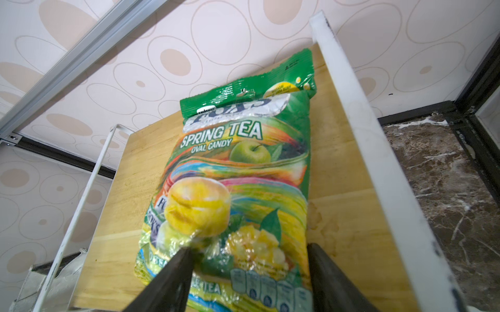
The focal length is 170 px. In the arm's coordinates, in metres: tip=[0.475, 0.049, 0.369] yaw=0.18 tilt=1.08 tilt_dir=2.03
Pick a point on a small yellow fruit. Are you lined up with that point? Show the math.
Small yellow fruit: at (198, 204)
Spot straight below the gripper: (248, 254)
Gap right in the picture ≈ -0.017 m
Gap up in the picture ≈ 0.021 m
Picture right, in the arm's axes = (cos(yaw), sin(yaw)) = (cos(0.18), sin(0.18)) = (0.984, 0.179)
Picture up, in the arm's axes = (-sin(yaw), cos(yaw)) = (-0.179, 0.984)
Move = gap right × picture right + gap up × picture up = -0.017 × (0.984, 0.179) + 0.021 × (-0.179, 0.984) = (-0.020, 0.018) m
New position = tip + move = (0.475, 0.049) + (-0.020, 0.018) = (0.455, 0.067) m
Distance to move = √((-0.020)² + 0.018²) = 0.027 m
Lined up (within 0.02 m)? 0.027 ≥ 0.02, so no
